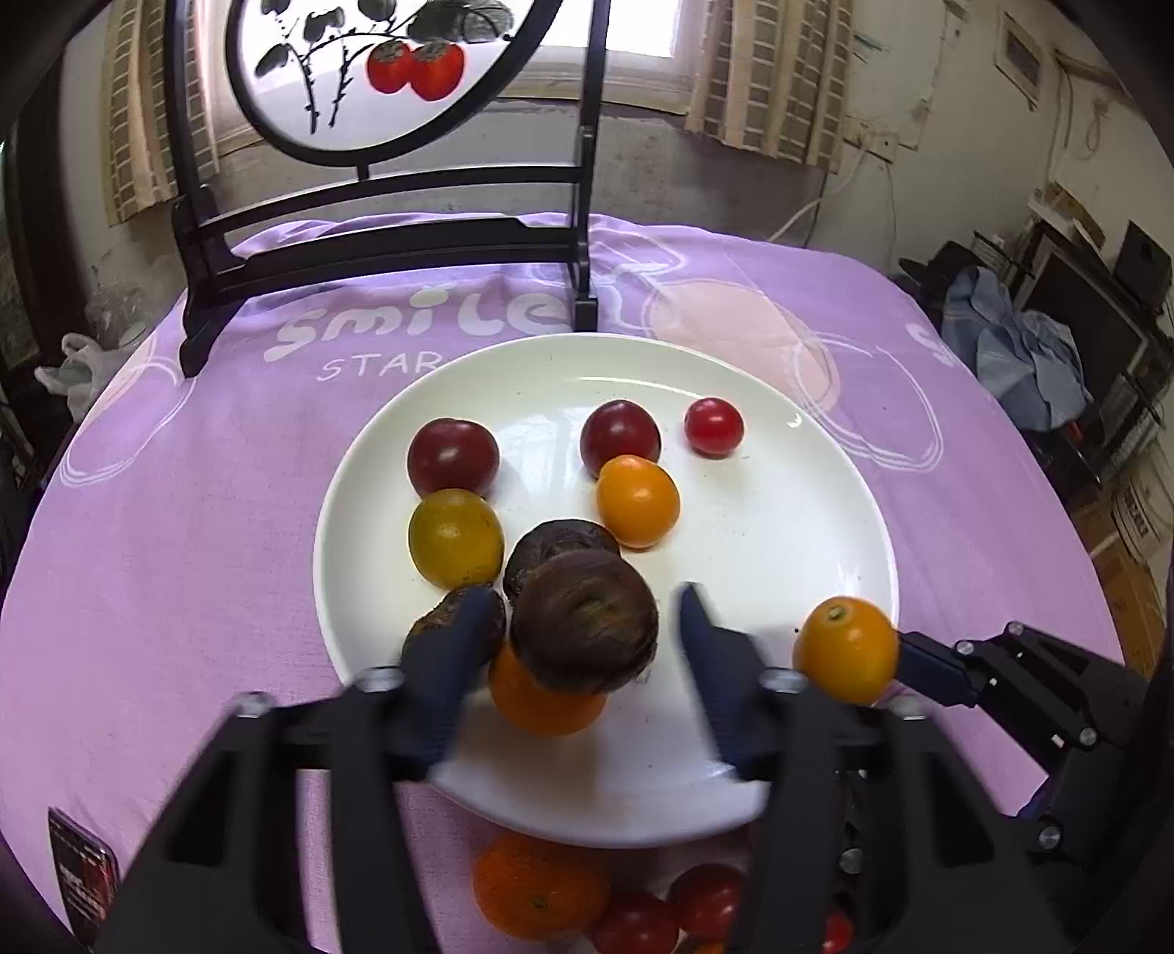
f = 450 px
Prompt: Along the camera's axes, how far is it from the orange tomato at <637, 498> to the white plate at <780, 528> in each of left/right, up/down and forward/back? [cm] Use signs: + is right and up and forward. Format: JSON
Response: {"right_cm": 7.8, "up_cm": -1.6, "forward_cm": 3.1}

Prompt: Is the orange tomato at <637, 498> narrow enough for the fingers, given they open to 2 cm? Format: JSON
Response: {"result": false}

